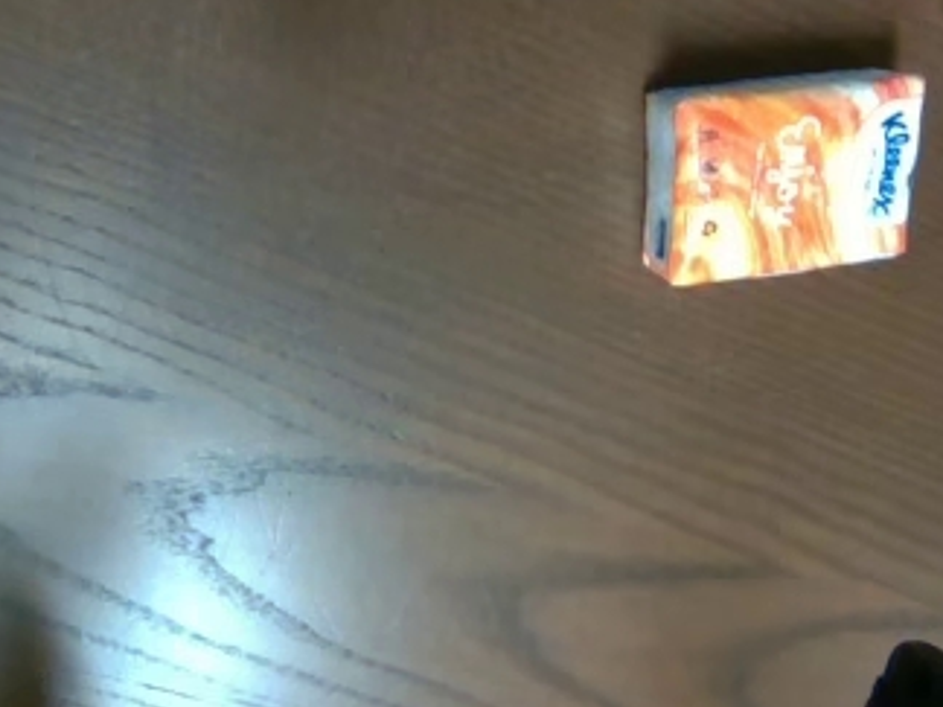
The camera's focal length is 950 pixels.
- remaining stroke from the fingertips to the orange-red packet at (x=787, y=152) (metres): 0.185
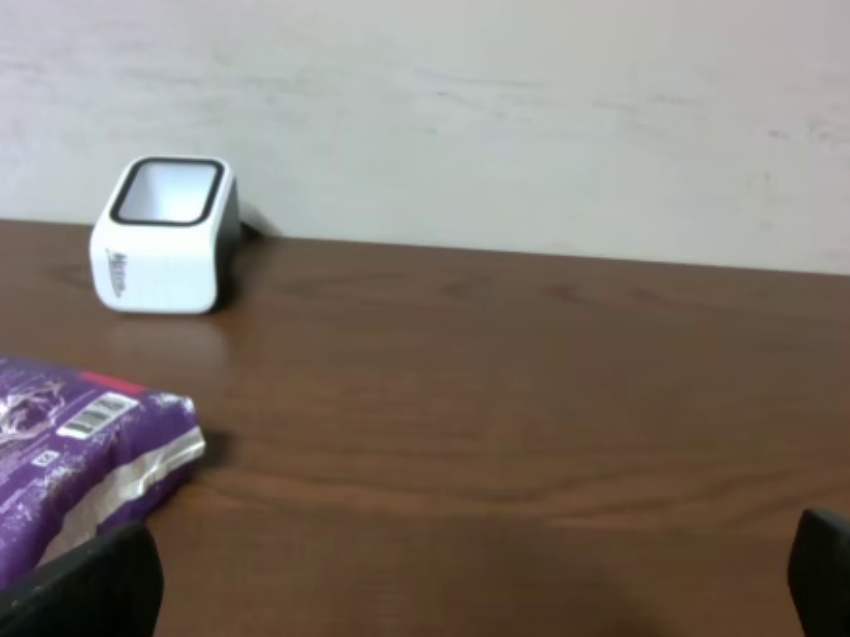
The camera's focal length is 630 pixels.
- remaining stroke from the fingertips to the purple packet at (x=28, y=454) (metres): 0.140
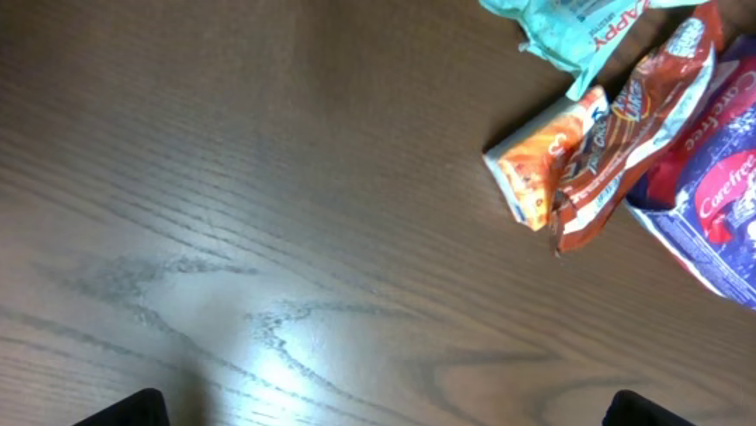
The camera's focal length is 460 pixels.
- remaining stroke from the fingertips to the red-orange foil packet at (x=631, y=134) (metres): 0.181
